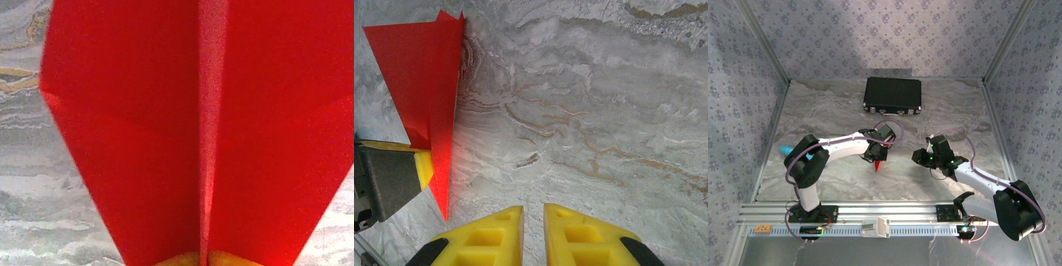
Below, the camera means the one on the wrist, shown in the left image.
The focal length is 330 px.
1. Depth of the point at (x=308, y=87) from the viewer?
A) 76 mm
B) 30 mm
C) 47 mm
A
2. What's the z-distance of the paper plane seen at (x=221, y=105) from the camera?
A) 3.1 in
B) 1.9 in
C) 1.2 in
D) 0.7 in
A
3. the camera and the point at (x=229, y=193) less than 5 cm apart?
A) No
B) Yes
A
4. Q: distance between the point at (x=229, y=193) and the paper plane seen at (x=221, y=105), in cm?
2.3 cm
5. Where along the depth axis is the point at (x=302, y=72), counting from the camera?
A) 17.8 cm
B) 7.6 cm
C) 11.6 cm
B
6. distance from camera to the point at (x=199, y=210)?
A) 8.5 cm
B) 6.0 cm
A
